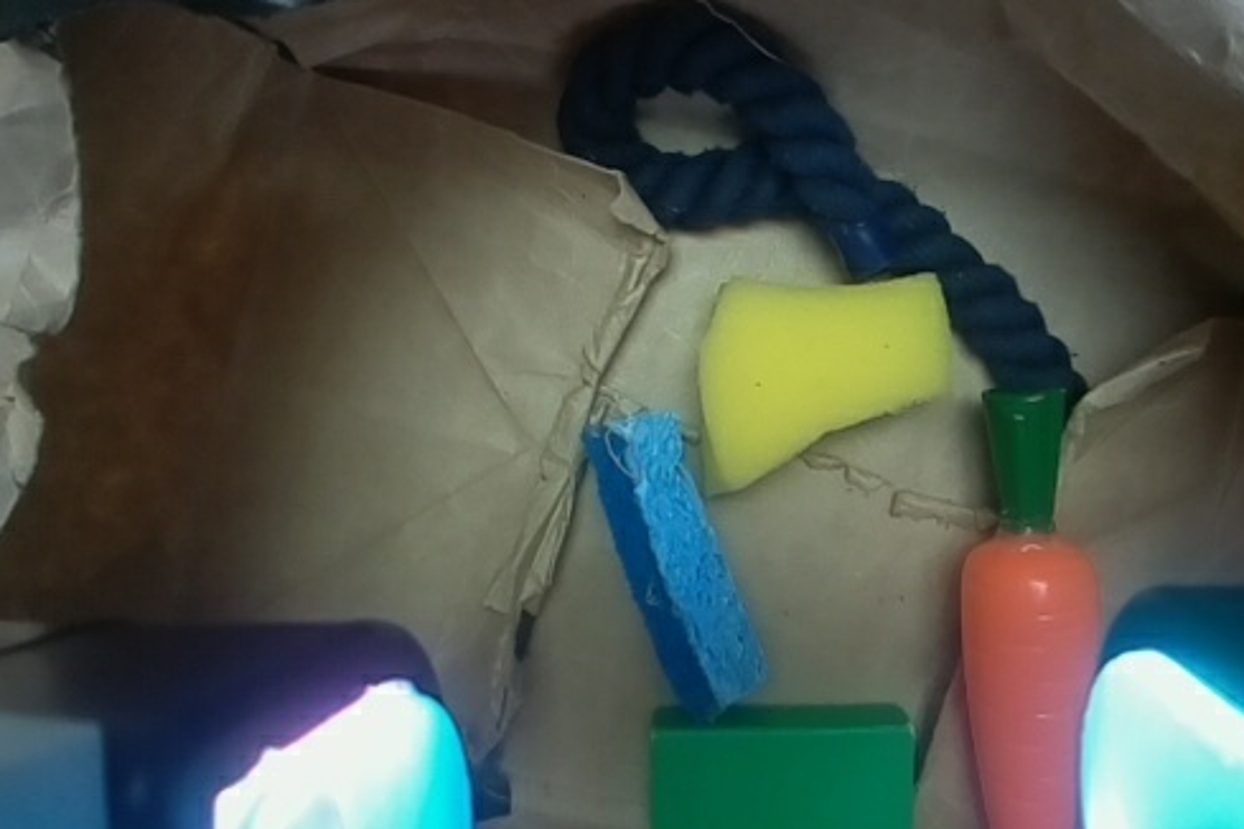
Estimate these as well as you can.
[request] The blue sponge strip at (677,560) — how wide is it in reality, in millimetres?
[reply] 21 millimetres
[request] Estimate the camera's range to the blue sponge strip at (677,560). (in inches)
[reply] 7 inches
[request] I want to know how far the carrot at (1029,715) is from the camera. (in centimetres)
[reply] 17 centimetres
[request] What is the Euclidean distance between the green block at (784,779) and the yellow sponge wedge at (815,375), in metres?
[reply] 0.09 metres
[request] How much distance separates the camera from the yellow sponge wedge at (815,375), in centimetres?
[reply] 17 centimetres
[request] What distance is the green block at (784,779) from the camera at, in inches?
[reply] 7 inches
